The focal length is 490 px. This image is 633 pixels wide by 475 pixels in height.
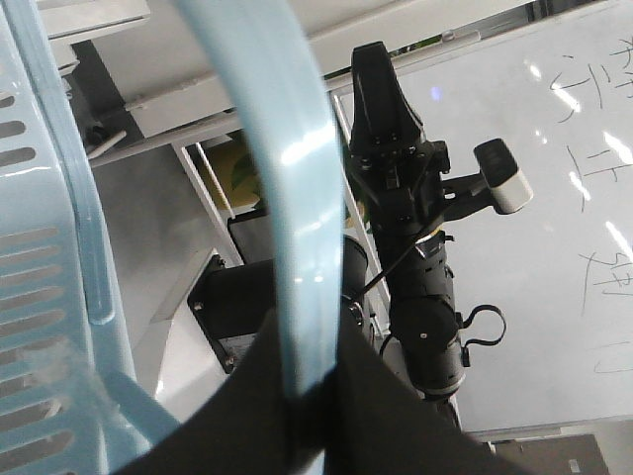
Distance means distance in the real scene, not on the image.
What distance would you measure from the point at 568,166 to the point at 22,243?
1.083m

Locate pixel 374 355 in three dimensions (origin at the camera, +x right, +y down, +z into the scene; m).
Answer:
(0.014, 0.028, 0.097)

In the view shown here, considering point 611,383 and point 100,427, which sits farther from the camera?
point 611,383

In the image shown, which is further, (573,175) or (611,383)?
(611,383)

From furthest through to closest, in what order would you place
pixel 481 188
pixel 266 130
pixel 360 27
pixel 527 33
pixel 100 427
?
pixel 360 27 → pixel 527 33 → pixel 481 188 → pixel 100 427 → pixel 266 130

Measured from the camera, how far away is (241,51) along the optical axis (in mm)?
65

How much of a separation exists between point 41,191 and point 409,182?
0.242 m

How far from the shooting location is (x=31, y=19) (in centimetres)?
22.5

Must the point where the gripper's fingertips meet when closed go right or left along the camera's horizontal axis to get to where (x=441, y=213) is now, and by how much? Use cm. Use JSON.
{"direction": "right", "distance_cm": 10.6}

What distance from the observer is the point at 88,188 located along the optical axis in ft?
0.865

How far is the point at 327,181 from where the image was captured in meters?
0.077

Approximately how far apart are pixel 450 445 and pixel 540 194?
1145mm

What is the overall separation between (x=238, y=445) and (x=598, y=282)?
4.307 ft

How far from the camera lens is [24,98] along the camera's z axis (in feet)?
0.787

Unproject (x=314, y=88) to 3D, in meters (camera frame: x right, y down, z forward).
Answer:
(0.002, -0.019, 0.072)

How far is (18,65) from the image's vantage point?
0.231 m

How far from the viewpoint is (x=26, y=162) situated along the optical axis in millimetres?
250

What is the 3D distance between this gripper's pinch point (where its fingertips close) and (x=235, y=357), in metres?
0.389

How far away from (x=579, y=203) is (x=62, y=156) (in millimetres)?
1106

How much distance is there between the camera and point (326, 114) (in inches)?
2.92

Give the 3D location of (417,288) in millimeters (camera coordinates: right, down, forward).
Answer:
(98, 63, 414)

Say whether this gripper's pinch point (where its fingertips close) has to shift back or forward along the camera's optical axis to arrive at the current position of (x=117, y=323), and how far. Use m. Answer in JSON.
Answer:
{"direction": "forward", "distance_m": 0.131}

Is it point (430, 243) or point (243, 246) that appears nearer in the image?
point (430, 243)

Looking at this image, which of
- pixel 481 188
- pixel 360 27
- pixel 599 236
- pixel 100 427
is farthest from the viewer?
pixel 360 27

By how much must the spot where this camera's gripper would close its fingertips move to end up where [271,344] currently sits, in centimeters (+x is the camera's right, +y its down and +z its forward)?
(-0.7, -0.5, -2.5)

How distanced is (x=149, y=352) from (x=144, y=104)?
1164 mm

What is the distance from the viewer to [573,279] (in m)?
1.167
